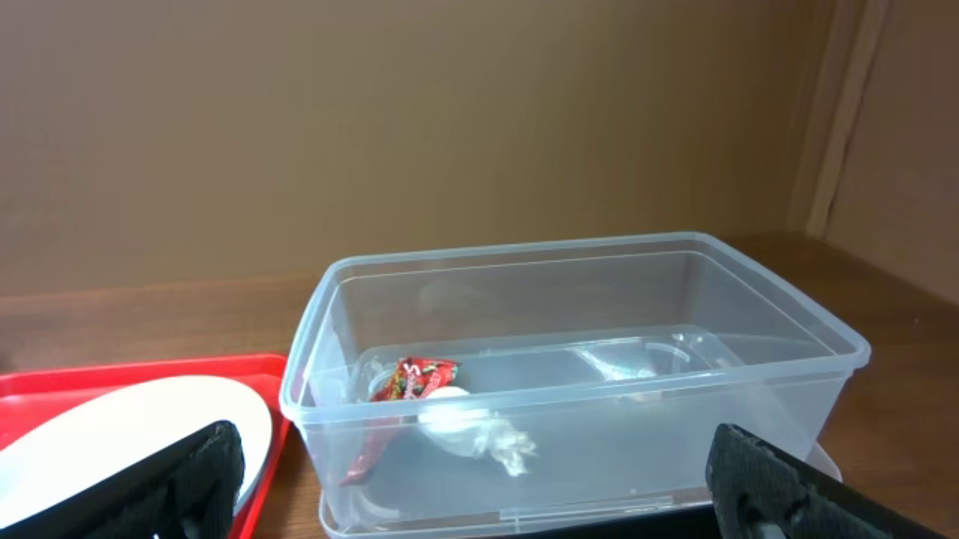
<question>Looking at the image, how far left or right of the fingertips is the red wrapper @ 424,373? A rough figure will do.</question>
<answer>4 cm to the left</answer>
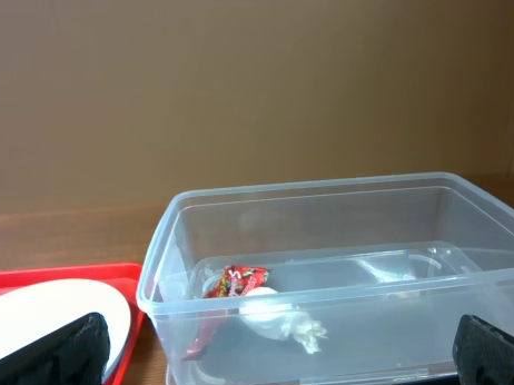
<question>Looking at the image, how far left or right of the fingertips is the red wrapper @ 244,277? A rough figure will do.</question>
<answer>4 cm to the left</answer>
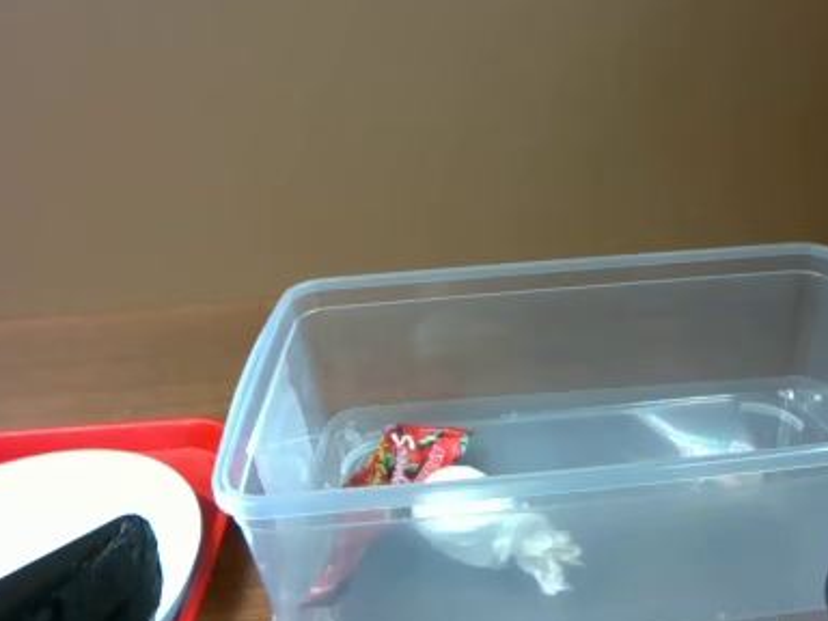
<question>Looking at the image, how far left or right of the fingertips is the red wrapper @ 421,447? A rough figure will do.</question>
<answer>4 cm to the left</answer>
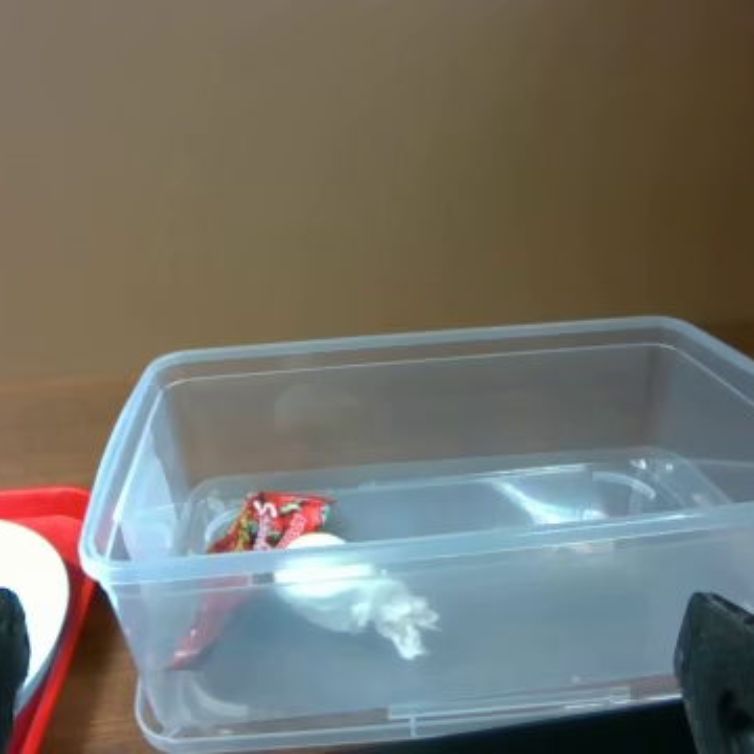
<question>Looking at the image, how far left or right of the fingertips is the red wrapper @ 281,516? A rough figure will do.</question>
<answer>4 cm to the left</answer>
